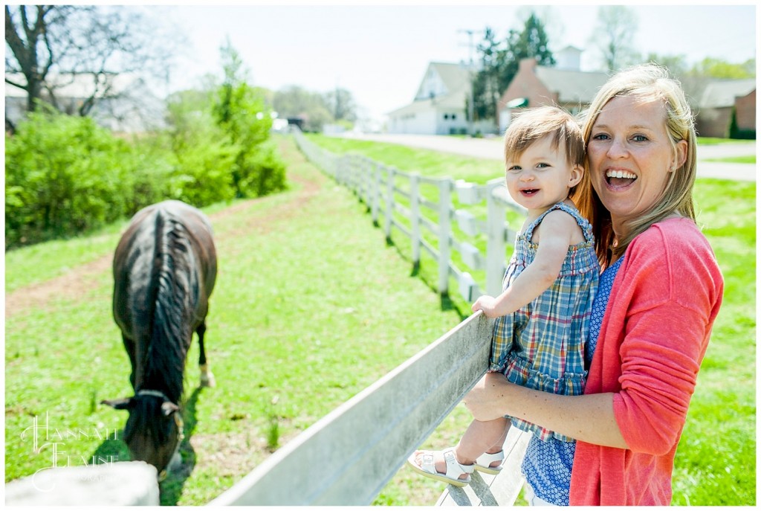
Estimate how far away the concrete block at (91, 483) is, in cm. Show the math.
Opposite edges: (5, 484), (158, 484)
True size: about 23.3 cm
Apparent size = 158 - 5 = 153 px
Focal length: about 510 px
Depth = focal length * true size / apparent size = 510 * 23.3 / 153 = 77.7 cm
